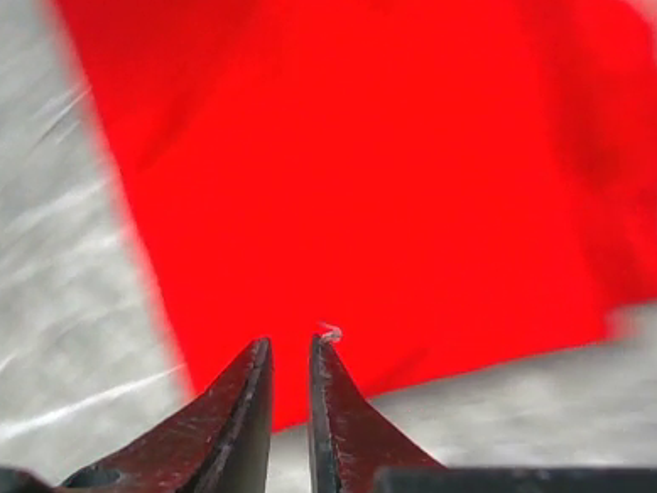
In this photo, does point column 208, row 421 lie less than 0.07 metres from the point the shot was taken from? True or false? False
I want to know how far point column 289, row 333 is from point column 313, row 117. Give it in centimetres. Best guess: 9.5 centimetres.
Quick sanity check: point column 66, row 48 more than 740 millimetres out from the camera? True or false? False
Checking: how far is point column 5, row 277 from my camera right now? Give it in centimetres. The camera is 36.0 centimetres from point column 5, row 277.
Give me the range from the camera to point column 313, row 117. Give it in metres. It's about 0.296 metres away.
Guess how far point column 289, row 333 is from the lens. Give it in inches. I'd estimate 11.3 inches.
